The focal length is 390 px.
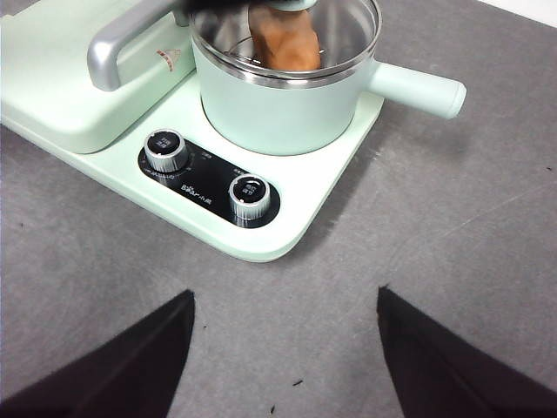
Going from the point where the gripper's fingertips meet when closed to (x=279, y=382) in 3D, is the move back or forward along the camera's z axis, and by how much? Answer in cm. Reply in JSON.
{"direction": "forward", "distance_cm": 18.7}

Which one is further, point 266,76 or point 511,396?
point 266,76

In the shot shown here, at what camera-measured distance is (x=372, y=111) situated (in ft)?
1.30

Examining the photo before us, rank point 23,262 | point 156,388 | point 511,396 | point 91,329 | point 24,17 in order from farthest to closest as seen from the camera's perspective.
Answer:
point 24,17 > point 23,262 > point 91,329 > point 156,388 > point 511,396

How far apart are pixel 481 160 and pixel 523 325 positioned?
18.4cm

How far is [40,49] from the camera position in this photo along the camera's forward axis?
36.0 cm

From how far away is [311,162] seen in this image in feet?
1.17

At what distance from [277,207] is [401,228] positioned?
0.459 feet

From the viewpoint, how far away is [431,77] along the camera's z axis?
0.33 m

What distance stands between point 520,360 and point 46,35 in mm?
515

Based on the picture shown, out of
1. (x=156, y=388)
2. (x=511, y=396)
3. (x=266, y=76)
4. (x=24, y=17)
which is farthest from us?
(x=24, y=17)

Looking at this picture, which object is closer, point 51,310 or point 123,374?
point 123,374

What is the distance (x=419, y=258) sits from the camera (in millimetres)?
376

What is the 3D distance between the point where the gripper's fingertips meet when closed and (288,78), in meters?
0.20

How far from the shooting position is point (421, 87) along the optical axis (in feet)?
1.07

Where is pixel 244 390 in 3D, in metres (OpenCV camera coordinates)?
(-0.032, 0.142, 0.305)

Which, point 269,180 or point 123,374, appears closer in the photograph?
point 123,374

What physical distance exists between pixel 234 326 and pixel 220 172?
131mm

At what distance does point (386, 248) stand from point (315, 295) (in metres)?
0.09

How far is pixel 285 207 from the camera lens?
0.33m

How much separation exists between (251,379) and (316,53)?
27.2 centimetres

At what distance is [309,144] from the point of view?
1.150ft

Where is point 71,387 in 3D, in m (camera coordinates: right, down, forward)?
(-0.039, 0.033, 0.072)

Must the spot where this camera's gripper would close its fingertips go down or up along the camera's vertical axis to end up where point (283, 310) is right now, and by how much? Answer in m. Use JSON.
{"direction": "down", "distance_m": 0.060}

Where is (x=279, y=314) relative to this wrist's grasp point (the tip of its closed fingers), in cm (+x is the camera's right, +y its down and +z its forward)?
(-0.6, 6.3, 21.5)

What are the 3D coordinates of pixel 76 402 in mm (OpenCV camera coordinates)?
(-36, 34, 68)

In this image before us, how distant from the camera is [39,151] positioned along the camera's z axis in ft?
1.33
